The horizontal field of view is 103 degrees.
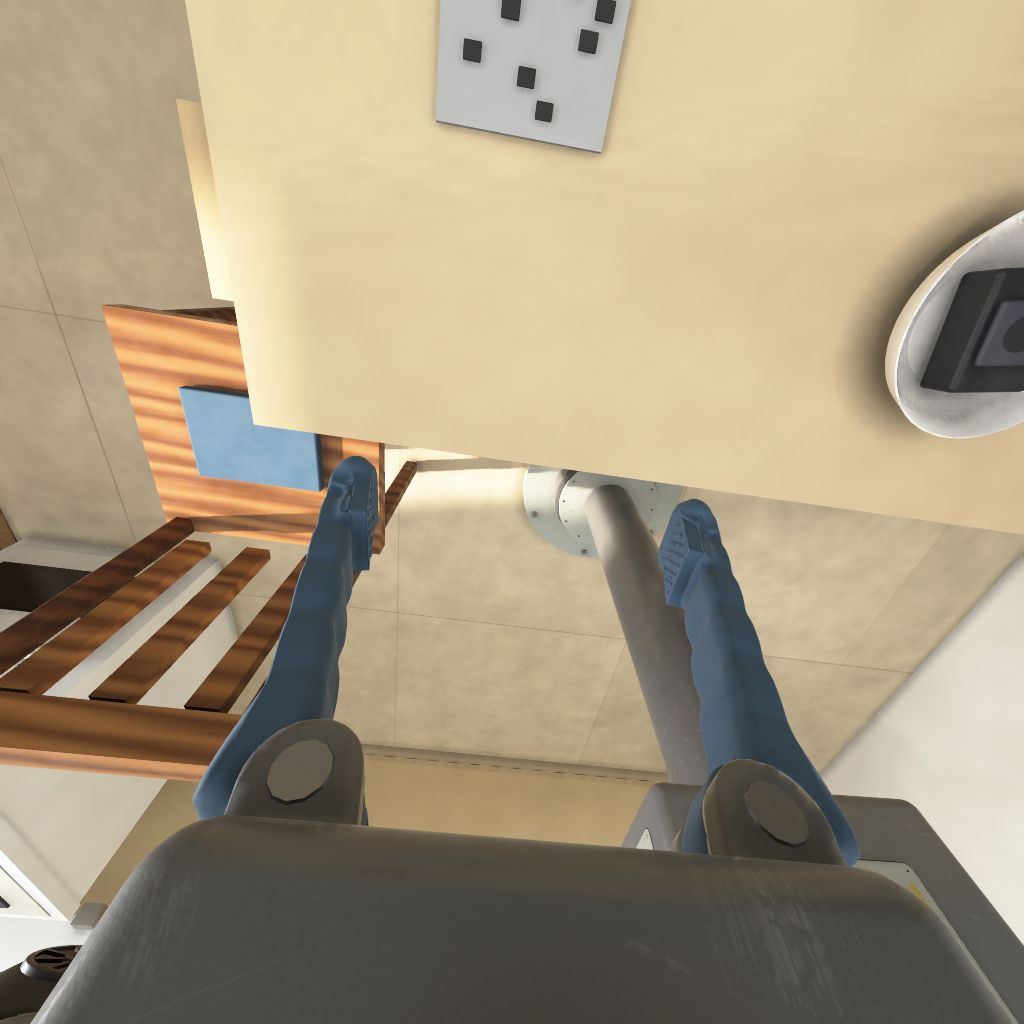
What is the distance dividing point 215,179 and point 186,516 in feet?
2.603

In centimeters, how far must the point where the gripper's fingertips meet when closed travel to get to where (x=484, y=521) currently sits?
131.5

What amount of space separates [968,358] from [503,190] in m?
0.520

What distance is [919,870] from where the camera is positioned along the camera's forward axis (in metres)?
0.402

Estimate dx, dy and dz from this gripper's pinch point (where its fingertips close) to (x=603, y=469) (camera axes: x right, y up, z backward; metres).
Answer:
(0.120, 0.057, -0.375)

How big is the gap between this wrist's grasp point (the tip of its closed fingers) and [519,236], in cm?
38.3

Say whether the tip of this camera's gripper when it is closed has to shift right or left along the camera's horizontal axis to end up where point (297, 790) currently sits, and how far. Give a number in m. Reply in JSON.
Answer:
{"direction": "left", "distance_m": 0.037}

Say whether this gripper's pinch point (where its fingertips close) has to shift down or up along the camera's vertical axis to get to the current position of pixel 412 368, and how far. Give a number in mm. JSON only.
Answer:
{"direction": "up", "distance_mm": 174}

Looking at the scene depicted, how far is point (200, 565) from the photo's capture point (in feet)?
5.038

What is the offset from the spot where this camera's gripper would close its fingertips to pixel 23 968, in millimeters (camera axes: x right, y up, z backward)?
(-224, -206, -4)

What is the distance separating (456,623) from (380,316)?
145.2 cm

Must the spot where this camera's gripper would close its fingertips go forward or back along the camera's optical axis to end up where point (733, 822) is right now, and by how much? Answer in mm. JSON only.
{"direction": "back", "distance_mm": 113}

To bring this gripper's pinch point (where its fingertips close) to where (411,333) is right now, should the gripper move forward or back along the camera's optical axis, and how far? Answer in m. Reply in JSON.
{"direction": "forward", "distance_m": 0.296}

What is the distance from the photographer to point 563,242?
0.428 metres

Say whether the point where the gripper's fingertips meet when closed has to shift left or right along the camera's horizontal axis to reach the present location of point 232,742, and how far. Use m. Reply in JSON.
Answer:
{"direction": "left", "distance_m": 0.052}

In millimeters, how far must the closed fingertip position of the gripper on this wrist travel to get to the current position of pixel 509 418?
363

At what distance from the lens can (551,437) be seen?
0.531 m

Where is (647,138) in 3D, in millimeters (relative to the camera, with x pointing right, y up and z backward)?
(131, 360, -388)

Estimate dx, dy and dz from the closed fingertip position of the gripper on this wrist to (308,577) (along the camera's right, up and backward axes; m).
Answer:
(-0.058, -0.018, 0.073)

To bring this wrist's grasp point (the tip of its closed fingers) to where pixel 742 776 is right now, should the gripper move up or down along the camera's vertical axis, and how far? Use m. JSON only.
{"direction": "down", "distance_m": 0.047}
